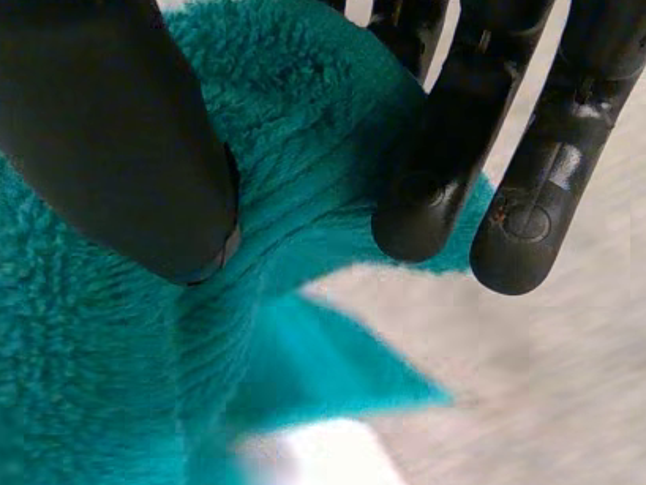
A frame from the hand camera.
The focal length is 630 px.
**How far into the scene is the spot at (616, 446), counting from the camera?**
54.3 cm

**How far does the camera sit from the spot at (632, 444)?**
53.9 cm

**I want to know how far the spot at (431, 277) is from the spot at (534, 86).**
19.4 cm

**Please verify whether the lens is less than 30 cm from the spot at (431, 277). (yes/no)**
no

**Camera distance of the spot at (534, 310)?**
56.0 cm

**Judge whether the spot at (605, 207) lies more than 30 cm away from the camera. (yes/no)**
yes

